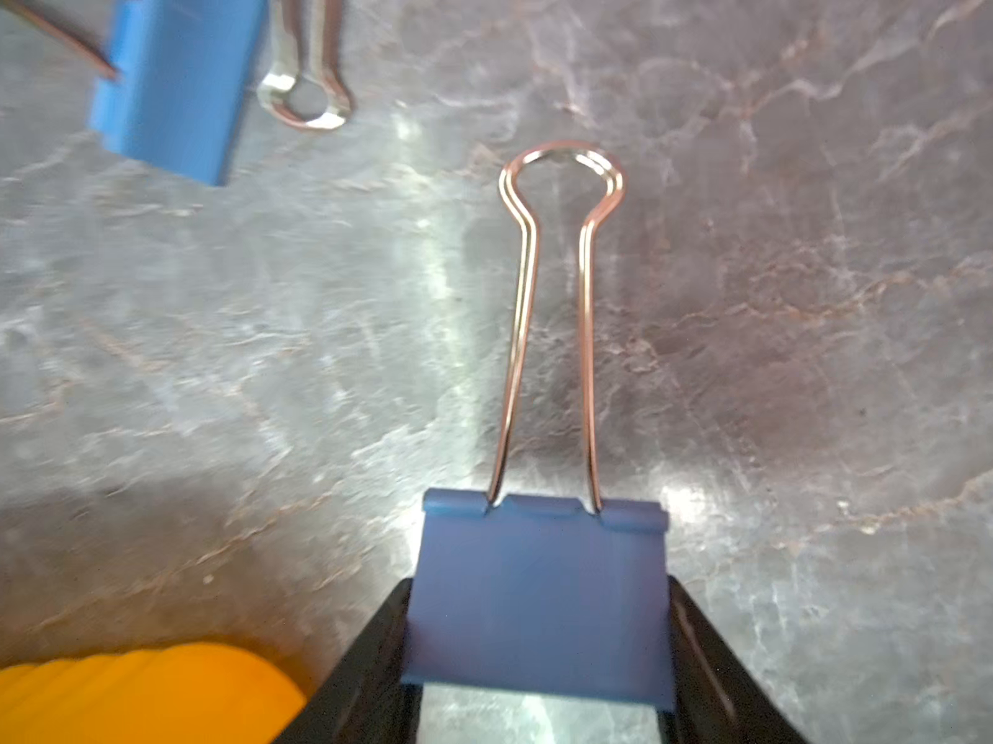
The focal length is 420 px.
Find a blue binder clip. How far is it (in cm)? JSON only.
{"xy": [559, 621], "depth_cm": 7.9}
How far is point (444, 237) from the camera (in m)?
0.120
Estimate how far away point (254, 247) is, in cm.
12.5
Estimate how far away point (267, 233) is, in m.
0.124
